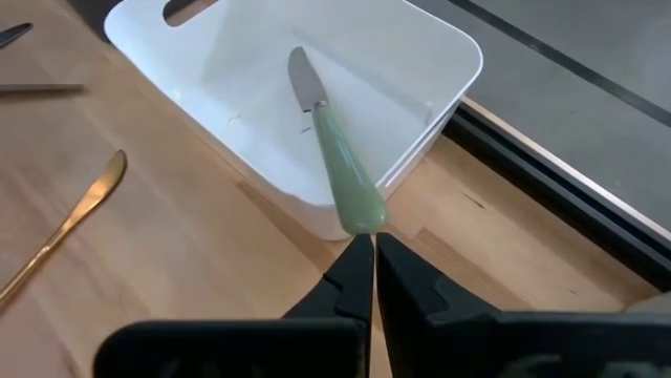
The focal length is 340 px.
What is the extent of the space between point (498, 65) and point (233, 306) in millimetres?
1603

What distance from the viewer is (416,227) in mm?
233

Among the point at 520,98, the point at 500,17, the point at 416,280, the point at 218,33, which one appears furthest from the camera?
the point at 500,17

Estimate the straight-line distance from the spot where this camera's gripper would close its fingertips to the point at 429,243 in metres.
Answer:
0.13

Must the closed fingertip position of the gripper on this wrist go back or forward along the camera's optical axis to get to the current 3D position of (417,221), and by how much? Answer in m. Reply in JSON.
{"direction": "forward", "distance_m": 0.126}

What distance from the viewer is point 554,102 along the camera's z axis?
1.40 meters

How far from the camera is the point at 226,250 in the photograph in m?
0.22

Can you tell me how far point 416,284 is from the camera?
70 mm

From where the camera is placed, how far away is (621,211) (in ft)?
0.73

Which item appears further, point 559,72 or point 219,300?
point 559,72

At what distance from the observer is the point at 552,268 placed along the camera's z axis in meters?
0.22

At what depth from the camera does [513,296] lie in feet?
0.70

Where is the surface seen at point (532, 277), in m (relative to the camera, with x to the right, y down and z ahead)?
(0.123, 0.058, 0.220)

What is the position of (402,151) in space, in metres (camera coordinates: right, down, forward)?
(0.044, -0.028, 0.252)

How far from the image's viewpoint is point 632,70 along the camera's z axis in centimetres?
148.2

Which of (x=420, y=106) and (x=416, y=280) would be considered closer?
(x=416, y=280)

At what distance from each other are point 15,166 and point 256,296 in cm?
20.9

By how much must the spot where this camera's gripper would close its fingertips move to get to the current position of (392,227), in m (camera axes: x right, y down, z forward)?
(0.023, 0.007, 0.124)

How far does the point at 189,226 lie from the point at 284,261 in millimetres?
71

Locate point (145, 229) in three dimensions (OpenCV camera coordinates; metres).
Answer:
(-0.134, 0.027, 0.229)

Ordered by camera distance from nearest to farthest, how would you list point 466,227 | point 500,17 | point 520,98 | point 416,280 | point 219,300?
point 416,280 → point 219,300 → point 466,227 → point 520,98 → point 500,17

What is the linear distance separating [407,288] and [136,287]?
20.8 centimetres

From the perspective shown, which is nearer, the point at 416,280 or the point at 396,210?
the point at 416,280

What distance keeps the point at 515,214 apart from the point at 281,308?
171 millimetres

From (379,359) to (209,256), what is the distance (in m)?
0.12

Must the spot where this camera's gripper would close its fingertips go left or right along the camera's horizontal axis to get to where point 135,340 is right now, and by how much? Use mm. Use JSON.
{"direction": "left", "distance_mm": 32}

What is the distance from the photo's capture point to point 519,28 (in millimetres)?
1581
